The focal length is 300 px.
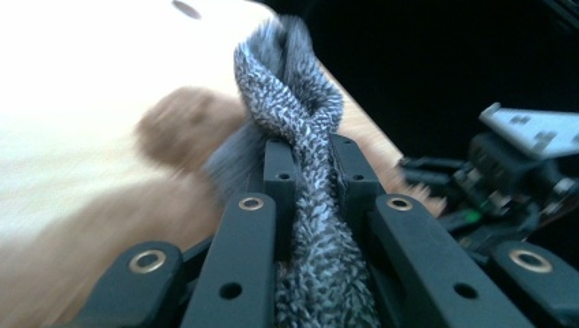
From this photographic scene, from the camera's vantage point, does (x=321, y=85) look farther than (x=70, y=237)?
No

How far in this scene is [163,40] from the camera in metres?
0.351

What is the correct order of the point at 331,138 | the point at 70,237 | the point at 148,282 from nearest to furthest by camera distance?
the point at 148,282
the point at 331,138
the point at 70,237

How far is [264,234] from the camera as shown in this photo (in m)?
0.065

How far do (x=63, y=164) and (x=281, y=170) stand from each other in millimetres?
185

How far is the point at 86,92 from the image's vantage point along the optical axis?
0.804ft

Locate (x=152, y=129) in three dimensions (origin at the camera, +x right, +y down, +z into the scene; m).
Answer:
(-0.119, -0.030, 0.259)

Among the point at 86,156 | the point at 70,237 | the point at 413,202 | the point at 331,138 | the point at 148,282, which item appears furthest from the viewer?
the point at 86,156

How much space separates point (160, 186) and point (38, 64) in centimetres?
14.1

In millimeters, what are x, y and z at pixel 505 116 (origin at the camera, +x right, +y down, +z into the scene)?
(145, -31, 195)

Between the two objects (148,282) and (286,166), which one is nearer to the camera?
(148,282)

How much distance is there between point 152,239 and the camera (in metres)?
0.199

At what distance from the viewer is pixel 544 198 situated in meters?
0.180

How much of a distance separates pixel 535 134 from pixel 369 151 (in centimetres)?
29.0

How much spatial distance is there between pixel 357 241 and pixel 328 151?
32 millimetres

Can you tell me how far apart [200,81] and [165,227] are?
0.192 m

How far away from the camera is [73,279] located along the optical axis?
16.2cm

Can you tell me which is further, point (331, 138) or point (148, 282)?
point (331, 138)

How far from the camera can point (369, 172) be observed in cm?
8.6

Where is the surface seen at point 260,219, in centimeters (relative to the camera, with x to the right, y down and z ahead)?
(-0.7, 1.3, 7.0)

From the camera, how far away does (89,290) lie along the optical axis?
16.4 cm

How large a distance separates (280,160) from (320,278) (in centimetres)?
3.8

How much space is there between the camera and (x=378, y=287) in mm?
68
